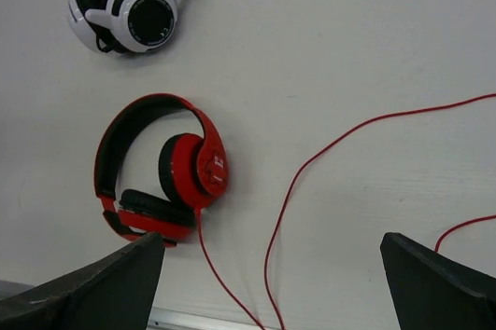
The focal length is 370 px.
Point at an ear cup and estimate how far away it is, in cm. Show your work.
Pixel: (178, 177)
Edges: (176, 135), (190, 208)
Size in pixels = √((190 - 176)² + (208 - 135)²) = 74 px
True size ≈ 8.1 cm
Depth = focal length × true size / size in pixels = 370 × 8.1 / 74 = 40.5 cm
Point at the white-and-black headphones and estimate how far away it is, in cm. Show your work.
Pixel: (122, 11)
Edges: (69, 3), (178, 3)
Size in pixels = 178 - 69 = 109 px
True size ≈ 14.2 cm
Depth = focal length × true size / size in pixels = 370 × 14.2 / 109 = 48.2 cm
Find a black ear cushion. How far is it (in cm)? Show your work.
Pixel: (134, 200)
Edges: (121, 196), (195, 220)
Size in pixels = √((195 - 121)² + (220 - 196)²) = 78 px
True size ≈ 8.4 cm
Depth = focal length × true size / size in pixels = 370 × 8.4 / 78 = 39.8 cm
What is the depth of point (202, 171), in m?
0.398
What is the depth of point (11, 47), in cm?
66.2
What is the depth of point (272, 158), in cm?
44.2
